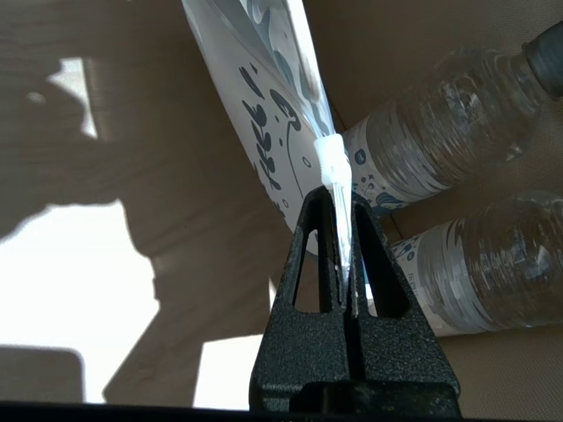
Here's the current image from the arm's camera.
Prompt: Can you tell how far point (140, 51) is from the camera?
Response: Estimated at 270 millimetres.

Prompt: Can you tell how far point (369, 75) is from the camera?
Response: Estimated at 325 millimetres.

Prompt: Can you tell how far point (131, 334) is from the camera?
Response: Estimated at 204 millimetres.

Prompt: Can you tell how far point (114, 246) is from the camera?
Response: Estimated at 214 millimetres.

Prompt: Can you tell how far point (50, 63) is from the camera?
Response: Estimated at 230 millimetres.

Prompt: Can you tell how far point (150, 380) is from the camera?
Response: Estimated at 201 millimetres.

